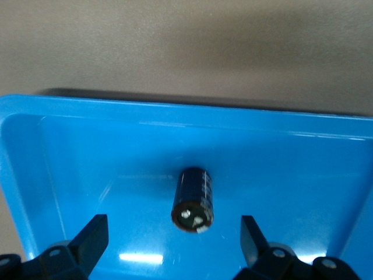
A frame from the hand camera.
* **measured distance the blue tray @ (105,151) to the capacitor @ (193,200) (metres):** 0.091
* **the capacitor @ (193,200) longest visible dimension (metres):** 0.052
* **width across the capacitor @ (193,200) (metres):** 0.028
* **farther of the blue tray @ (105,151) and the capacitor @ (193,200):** blue tray
